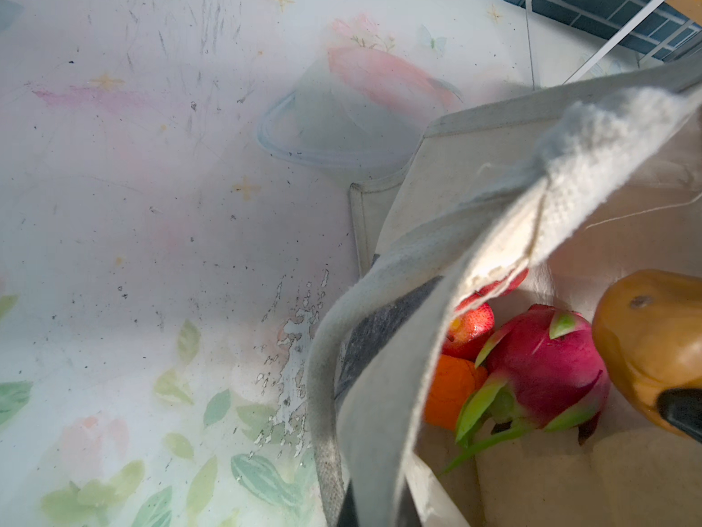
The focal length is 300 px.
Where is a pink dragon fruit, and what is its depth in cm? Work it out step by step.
Pixel: (546, 385)
Opposite edges: (485, 383), (598, 418)
Size in pixels = sqrt((598 - 485)**2 + (418 - 383)**2) = 118 px
Actual size ~ 8.3 cm
Distance = focal length * actual size / size in pixels = 300 * 8.3 / 118 = 21.1 cm
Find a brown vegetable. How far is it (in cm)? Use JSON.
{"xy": [679, 334], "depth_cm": 11.5}
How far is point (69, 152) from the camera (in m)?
0.24
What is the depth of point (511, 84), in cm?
45.7
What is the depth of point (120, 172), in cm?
25.0
